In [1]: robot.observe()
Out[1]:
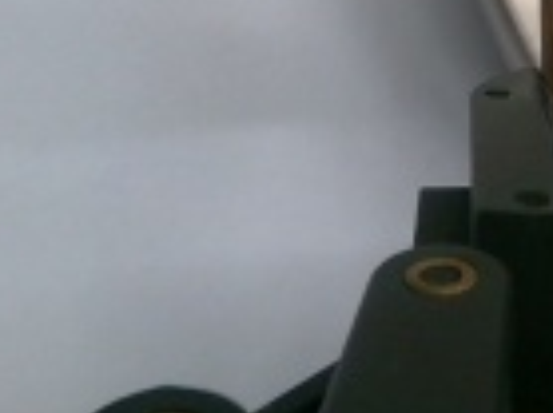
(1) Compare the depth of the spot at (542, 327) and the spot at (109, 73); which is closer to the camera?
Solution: The spot at (542, 327)
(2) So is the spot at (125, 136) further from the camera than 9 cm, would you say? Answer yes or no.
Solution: Yes
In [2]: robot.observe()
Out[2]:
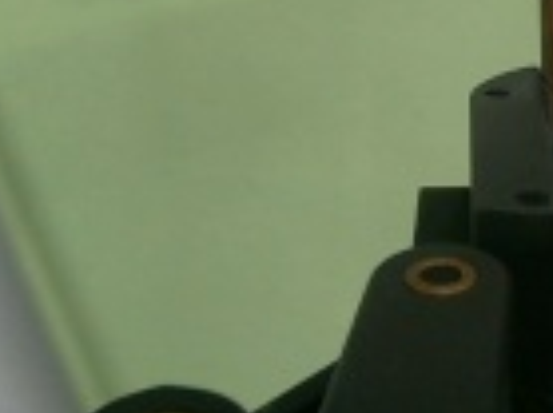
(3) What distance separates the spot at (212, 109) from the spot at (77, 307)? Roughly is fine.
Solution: 5 cm
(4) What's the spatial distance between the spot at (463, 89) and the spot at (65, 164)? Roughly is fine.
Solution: 9 cm
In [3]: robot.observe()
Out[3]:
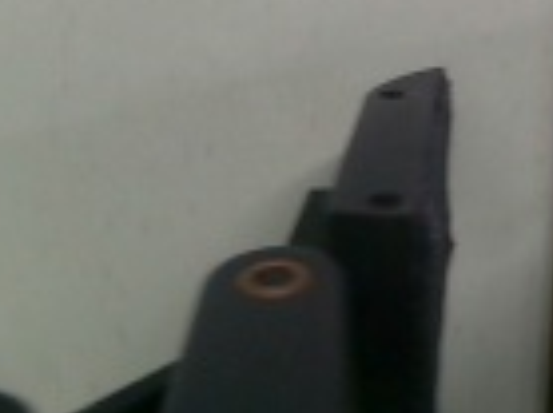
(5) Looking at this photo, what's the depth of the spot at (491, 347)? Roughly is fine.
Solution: 11 cm
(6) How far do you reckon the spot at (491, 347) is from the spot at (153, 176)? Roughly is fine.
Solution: 5 cm
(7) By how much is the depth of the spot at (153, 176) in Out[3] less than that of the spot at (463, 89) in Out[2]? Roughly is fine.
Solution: 9 cm
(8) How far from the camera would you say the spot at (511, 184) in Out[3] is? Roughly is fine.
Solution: 11 cm
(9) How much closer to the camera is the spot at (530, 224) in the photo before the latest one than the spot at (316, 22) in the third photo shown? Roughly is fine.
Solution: 3 cm
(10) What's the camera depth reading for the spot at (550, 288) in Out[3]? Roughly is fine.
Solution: 11 cm
